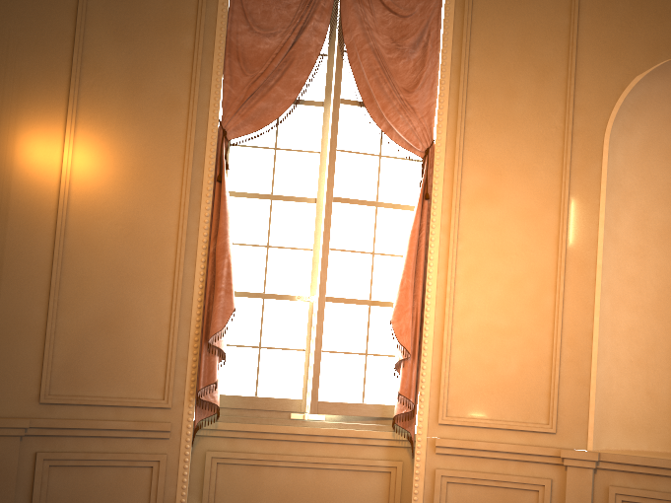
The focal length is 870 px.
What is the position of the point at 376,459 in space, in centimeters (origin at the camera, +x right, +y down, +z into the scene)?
(26, 129, 538)

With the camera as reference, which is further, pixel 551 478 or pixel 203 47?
pixel 203 47

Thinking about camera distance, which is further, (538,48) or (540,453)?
(538,48)

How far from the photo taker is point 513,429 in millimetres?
4972

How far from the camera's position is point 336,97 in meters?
5.54

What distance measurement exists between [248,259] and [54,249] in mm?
1130

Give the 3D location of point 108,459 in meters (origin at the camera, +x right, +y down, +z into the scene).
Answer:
(-1.26, 1.16, 5.00)

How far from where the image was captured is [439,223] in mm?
5279

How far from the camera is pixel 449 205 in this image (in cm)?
528

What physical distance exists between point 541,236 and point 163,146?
7.48 feet

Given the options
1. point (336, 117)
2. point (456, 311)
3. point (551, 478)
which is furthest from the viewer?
point (336, 117)

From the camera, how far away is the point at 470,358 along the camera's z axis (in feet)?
16.8

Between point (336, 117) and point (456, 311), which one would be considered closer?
point (456, 311)

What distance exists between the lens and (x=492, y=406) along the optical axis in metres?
5.04

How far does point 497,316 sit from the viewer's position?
5104mm

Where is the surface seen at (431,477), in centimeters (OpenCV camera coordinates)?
(56, 134, 508)

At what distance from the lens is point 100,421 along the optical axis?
4.99 meters

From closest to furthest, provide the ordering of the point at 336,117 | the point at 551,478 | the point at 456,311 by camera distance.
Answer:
1. the point at 551,478
2. the point at 456,311
3. the point at 336,117

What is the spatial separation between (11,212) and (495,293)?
2720 millimetres

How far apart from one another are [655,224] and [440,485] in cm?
203

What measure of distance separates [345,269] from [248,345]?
0.76 meters

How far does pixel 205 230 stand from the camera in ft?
17.4

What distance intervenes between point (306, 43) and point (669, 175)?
2.35 m
